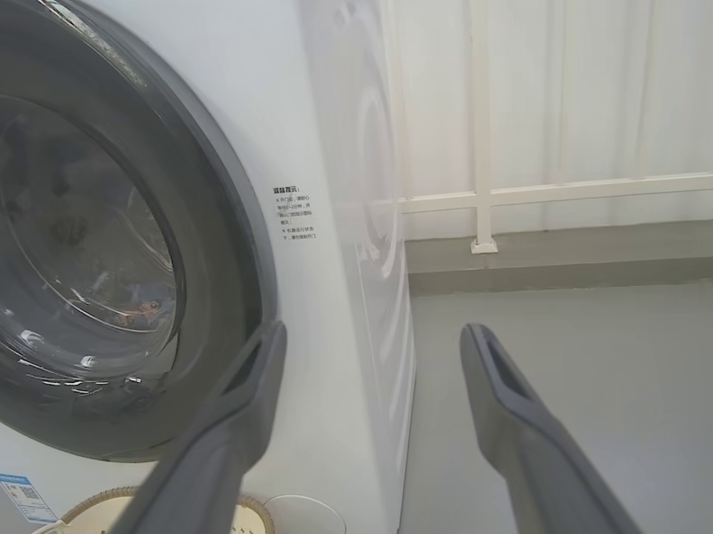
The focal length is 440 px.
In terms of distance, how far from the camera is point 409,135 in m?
1.034

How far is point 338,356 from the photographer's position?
414 mm

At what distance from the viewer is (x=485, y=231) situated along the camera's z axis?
44.09 inches

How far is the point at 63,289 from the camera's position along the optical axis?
557 millimetres

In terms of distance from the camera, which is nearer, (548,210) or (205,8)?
(205,8)

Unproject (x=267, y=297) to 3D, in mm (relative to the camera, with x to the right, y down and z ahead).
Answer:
(-74, 25, 367)

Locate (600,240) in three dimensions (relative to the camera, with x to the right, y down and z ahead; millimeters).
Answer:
(623, -68, 1121)

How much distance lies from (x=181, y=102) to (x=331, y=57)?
12.5 cm

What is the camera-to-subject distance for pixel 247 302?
14.21 inches

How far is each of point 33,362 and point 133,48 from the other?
0.383m

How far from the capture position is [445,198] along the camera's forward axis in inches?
42.56

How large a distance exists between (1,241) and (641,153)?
3.964ft

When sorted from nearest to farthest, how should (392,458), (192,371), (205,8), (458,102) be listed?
(205,8)
(192,371)
(392,458)
(458,102)

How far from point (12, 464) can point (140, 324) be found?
29.4 cm

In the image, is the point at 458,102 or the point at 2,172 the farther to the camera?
the point at 458,102

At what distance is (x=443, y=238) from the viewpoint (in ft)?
4.025

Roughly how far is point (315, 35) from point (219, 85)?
8.1 cm

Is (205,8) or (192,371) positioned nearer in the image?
(205,8)

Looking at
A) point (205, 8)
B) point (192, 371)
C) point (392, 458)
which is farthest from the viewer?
point (392, 458)

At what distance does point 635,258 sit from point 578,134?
0.320 m

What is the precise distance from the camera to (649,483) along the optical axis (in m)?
0.596

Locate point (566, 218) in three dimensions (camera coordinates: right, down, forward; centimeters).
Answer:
(55.7, -13.1, 116.9)

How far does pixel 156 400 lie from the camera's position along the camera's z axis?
437mm
